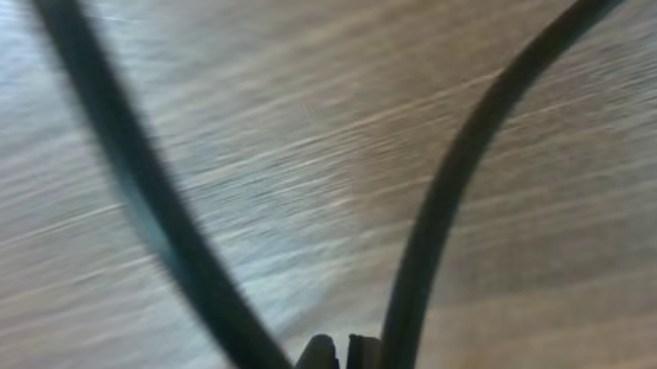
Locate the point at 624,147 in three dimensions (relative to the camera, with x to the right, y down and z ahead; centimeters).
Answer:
(5.2, -0.7, 9.4)

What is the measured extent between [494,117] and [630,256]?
42 mm

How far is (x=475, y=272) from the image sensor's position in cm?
11.3

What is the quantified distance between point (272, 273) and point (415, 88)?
52 mm

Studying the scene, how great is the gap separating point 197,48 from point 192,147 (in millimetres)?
20

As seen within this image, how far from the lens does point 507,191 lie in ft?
0.335

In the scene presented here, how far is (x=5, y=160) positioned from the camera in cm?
11.3

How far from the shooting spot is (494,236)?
0.353 ft

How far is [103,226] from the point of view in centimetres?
11.9

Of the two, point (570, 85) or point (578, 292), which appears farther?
point (578, 292)

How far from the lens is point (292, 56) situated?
0.093 meters

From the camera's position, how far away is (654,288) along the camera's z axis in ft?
0.360

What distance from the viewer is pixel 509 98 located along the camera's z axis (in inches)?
3.63

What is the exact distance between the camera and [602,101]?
0.090 m

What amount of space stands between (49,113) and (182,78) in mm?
29

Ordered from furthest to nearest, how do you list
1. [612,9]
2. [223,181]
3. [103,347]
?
[103,347] > [223,181] > [612,9]

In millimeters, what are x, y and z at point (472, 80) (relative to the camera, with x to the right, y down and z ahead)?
(25, -18, 91)

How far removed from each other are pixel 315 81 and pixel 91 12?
4.0 cm

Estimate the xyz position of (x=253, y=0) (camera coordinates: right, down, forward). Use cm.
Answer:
(-1.2, -3.0, 8.9)

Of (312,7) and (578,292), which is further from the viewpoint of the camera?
(578,292)

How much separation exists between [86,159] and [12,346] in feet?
0.219

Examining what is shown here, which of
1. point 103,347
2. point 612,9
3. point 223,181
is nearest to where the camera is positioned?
point 612,9
